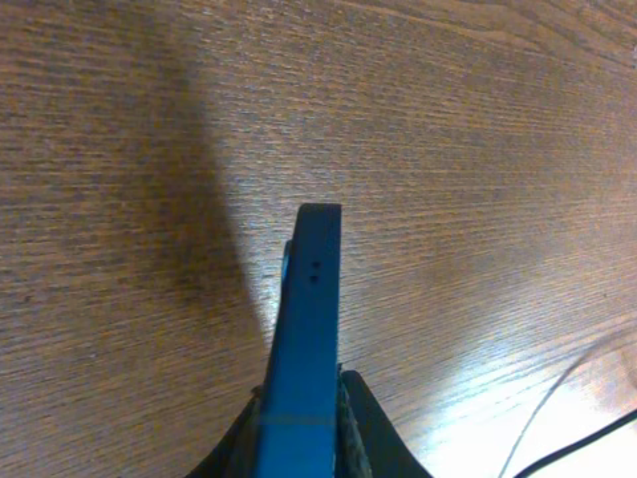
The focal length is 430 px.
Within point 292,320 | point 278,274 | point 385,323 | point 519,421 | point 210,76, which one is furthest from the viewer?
point 519,421

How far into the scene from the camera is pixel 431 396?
0.577ft

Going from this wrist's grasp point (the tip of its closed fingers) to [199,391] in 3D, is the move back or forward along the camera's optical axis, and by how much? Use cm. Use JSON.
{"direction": "forward", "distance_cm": 1.8}

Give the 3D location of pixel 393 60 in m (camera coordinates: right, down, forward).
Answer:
(0.020, -0.047, 0.114)

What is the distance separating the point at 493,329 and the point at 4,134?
0.592 feet

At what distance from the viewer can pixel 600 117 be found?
0.588 ft

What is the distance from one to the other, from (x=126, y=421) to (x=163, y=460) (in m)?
0.02

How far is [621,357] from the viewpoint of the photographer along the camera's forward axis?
0.29m

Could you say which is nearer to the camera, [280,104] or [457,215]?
[280,104]

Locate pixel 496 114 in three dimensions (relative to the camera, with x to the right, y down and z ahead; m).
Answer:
(0.060, -0.041, 0.143)

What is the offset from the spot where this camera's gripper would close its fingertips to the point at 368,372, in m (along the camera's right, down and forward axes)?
(0.017, 0.012, 0.053)

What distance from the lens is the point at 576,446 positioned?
0.961ft

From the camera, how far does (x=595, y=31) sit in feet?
0.52

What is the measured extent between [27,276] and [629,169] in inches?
9.79

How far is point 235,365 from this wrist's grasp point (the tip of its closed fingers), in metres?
0.03

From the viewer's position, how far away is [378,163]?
12.2 centimetres

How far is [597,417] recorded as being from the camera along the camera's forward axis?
30.6cm

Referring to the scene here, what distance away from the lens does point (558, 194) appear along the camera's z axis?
18.0 cm

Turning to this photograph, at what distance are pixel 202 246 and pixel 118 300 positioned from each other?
0.02m

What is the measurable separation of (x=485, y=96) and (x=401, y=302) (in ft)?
0.24

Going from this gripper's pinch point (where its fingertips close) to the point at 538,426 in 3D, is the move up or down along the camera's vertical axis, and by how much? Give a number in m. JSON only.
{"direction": "down", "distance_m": 0.077}

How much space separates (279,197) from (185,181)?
0.02 m

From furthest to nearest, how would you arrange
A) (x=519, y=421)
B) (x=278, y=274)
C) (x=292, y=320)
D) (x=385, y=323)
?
(x=519, y=421) → (x=385, y=323) → (x=278, y=274) → (x=292, y=320)

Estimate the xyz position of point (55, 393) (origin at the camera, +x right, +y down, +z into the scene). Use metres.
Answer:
(-0.057, 0.034, 0.093)

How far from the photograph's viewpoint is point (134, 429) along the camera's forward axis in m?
0.11

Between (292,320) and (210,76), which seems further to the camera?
(210,76)

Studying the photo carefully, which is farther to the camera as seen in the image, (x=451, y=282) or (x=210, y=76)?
(x=451, y=282)
